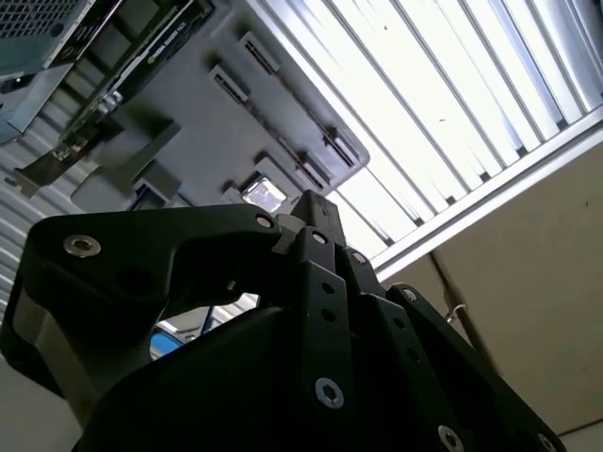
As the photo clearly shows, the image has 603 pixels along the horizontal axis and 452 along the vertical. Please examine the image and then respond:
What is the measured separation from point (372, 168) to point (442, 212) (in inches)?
3.72

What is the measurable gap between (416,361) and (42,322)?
75 millimetres

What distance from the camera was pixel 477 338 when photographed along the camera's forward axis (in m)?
0.52

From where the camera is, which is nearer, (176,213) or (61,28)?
(176,213)

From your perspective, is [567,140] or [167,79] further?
[567,140]

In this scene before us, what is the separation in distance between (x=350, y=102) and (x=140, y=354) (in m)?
0.31

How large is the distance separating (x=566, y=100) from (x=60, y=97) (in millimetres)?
463

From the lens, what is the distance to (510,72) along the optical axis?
0.33m

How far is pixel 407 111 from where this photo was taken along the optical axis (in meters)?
0.34

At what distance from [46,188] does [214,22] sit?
0.822 feet

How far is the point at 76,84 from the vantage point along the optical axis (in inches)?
13.06

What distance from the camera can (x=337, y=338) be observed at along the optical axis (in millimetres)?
76

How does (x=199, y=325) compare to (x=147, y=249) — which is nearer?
(x=147, y=249)

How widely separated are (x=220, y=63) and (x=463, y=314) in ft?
1.60

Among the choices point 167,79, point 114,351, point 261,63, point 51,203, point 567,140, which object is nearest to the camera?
point 114,351

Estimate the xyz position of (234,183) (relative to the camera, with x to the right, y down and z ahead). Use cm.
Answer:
(-6.6, -4.2, 37.2)

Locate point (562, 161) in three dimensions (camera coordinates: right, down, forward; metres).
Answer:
(0.259, -0.063, 0.365)

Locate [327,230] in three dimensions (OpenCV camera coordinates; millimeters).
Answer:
(10, 2, 134)

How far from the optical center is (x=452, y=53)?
31.6 centimetres

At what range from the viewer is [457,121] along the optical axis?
0.35 meters

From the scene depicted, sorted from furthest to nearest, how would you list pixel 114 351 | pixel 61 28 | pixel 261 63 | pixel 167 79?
pixel 167 79
pixel 261 63
pixel 61 28
pixel 114 351

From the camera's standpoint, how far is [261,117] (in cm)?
33.8

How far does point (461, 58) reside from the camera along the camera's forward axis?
12.57 inches
